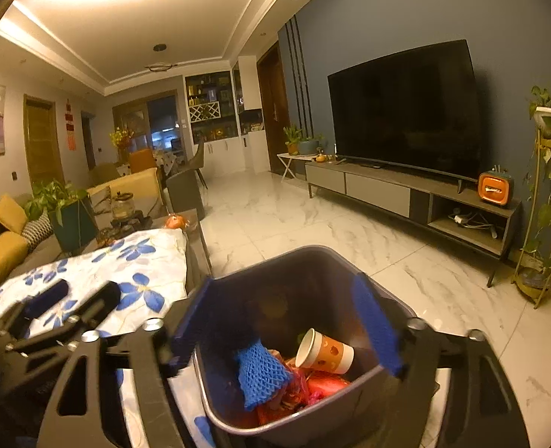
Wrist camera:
How far does the spot at (206, 188) lie from the point of view of this shot (meters)? Format: JSON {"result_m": 3.638}
Can you see whether the bin at (363, 377) or the paper cup at (326, 353) is farther from the camera? Format: JSON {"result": "paper cup"}
What is the depth value of the spot at (293, 290) (meters)? Format: JSON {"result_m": 0.367}
Is the spot at (357, 139) more in the foreground than the spot at (417, 279)? Format: JSON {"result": false}
Depth check: is the spot at (320, 52) in front of the spot at (206, 102) from the camera's point of view? Format: JSON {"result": true}
What distance is the spot at (157, 314) from the camera at (meters)? Format: JSON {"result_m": 0.249}
In the actual world, the paper cup at (326, 353) is how far from the bin at (363, 377) (meters)? Format: JSON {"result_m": 0.159}
